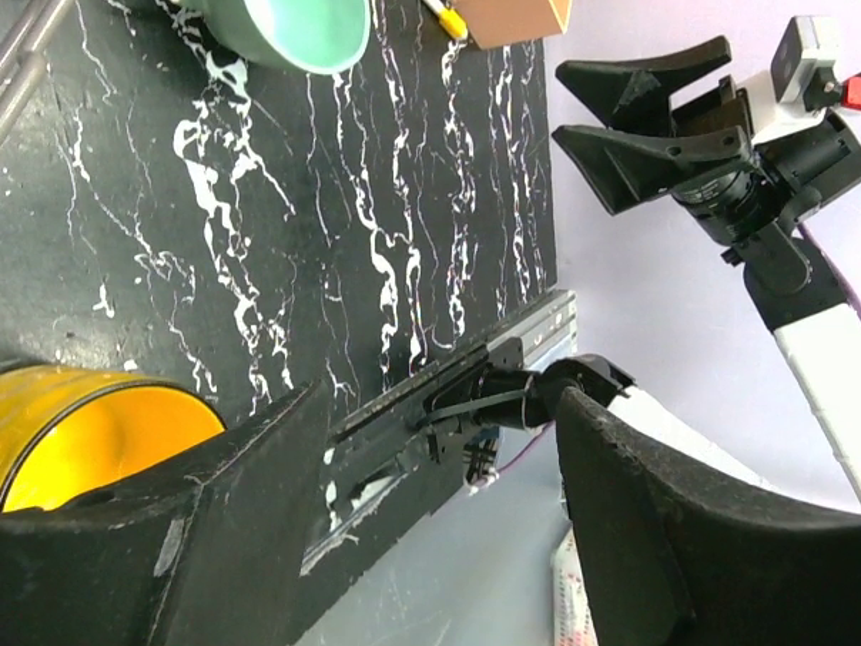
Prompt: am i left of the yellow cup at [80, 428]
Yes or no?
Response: no

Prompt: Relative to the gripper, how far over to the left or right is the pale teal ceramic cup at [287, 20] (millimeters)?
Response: 96 millimeters to the left

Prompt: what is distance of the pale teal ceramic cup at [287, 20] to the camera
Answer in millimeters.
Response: around 335 millimeters

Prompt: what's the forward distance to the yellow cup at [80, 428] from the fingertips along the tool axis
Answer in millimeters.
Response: around 41 millimeters

